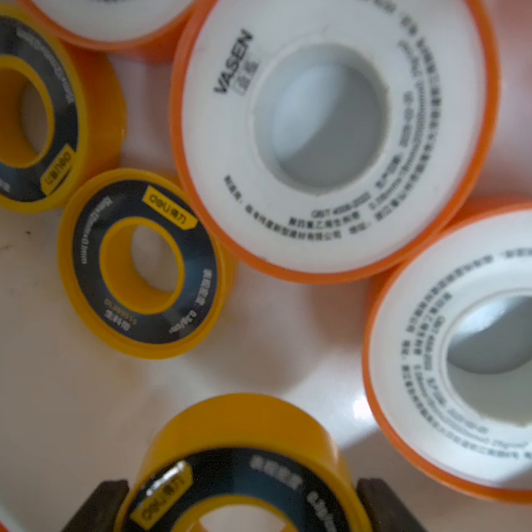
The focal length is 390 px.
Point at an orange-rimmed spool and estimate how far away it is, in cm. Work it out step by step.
Pixel: (296, 41)
Edge pixels: (170, 107), (497, 107)
Span in the image = 497 - 170 = 327 px
Physical span ≈ 7.2 cm
Distance from the camera = focal length × physical span / span in the image = 390 × 7.2 / 327 = 8.6 cm
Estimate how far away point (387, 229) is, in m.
0.091
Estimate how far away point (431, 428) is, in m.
0.102
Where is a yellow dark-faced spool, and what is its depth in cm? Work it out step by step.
Pixel: (242, 450)
Edge pixels: (121, 509), (363, 509)
Span in the image = 363 - 121 = 242 px
Physical span ≈ 4.8 cm
Distance from the camera = focal length × physical span / span in the image = 390 × 4.8 / 242 = 7.7 cm
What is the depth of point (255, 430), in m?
0.077
